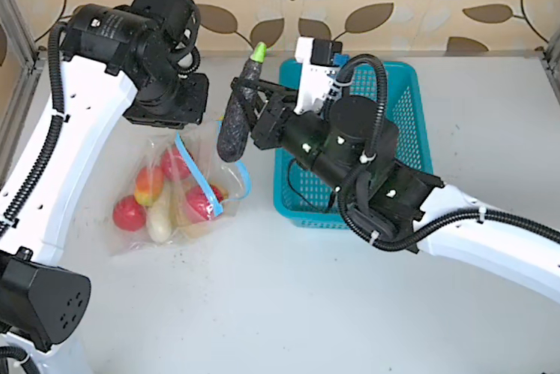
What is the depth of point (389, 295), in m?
0.897
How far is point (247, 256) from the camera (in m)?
0.931
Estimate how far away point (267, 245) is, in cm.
93.8
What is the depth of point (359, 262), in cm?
92.4
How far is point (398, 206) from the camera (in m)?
0.577
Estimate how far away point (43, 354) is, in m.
0.503
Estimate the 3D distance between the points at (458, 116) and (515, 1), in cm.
26.9
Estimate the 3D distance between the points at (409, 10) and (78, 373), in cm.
91.8
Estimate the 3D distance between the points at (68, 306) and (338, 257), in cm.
52.9
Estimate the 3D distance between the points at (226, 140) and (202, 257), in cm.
30.3
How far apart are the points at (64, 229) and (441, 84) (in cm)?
94.8
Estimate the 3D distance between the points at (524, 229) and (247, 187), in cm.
42.9
